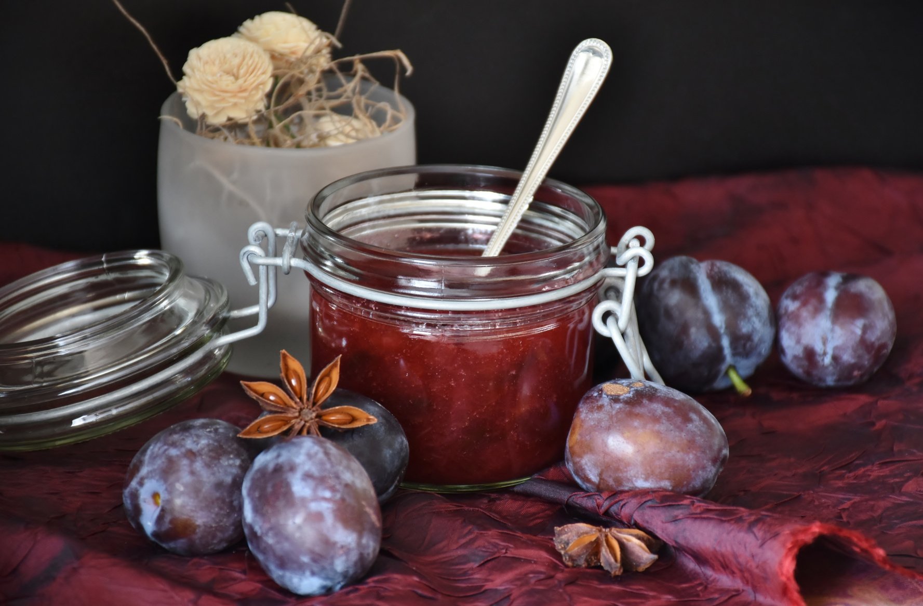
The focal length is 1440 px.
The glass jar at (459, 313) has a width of 0.086 m.
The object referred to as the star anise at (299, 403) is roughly 0.037 m long.
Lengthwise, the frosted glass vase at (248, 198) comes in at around 0.103 m.
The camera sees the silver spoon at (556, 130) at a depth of 0.439 m.
